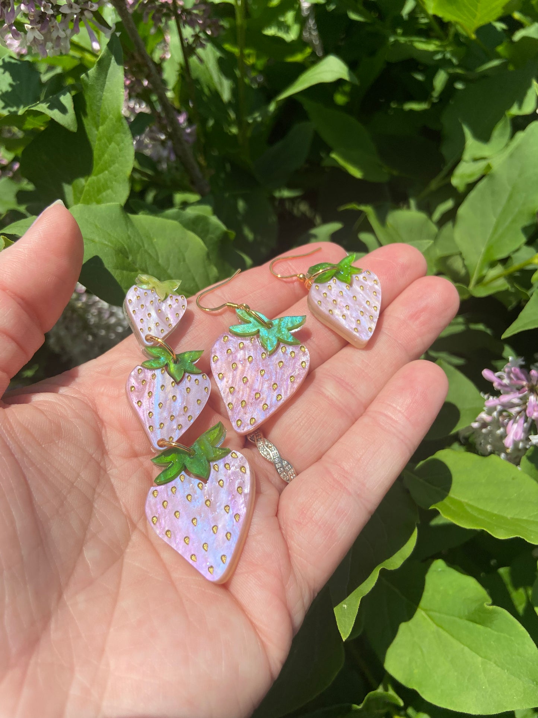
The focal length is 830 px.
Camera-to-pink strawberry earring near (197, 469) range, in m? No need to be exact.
~0.22m
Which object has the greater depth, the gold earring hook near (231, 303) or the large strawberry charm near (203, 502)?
the gold earring hook
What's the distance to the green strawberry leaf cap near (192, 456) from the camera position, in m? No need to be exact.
~0.22m
